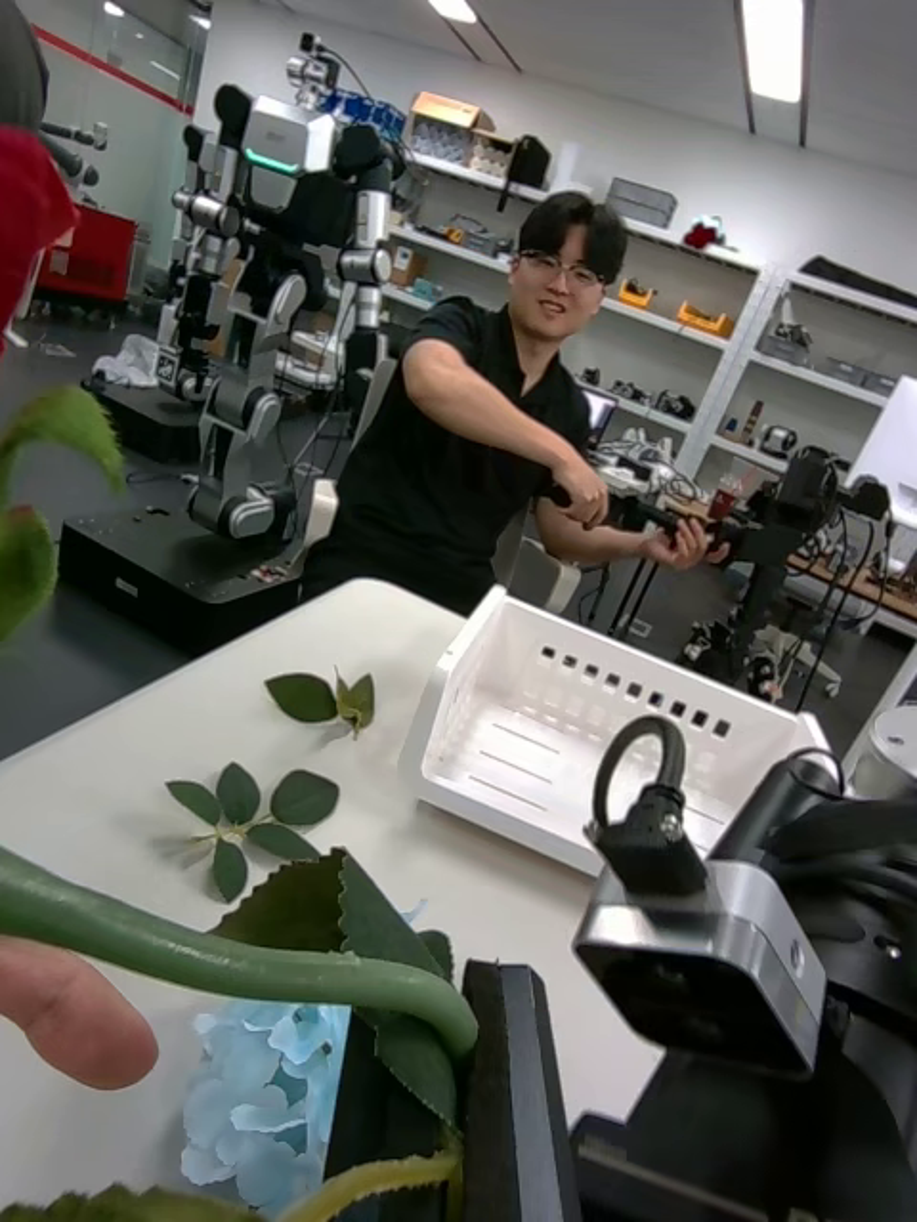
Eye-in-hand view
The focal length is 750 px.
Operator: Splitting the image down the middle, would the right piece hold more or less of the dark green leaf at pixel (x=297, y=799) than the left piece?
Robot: less
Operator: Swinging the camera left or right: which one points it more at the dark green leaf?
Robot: left
